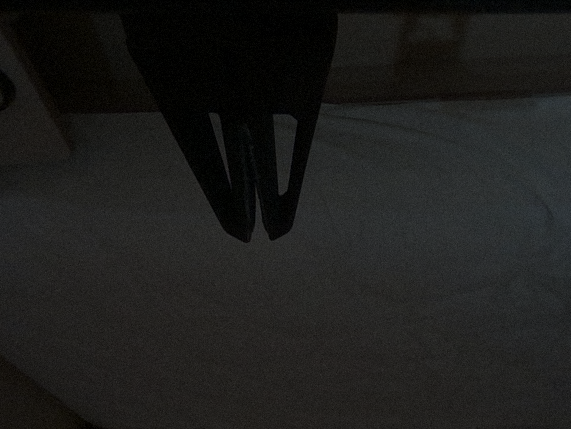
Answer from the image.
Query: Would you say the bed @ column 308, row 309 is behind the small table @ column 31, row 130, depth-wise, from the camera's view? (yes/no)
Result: Yes.
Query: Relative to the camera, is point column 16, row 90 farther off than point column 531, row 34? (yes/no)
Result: No.
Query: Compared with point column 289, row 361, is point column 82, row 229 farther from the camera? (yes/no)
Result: No.
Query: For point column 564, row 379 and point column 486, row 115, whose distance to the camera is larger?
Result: Point column 564, row 379.
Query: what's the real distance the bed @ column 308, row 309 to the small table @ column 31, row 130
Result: 48 cm.
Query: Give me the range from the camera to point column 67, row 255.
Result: 55 cm.
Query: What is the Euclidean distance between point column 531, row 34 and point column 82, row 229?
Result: 101 cm.
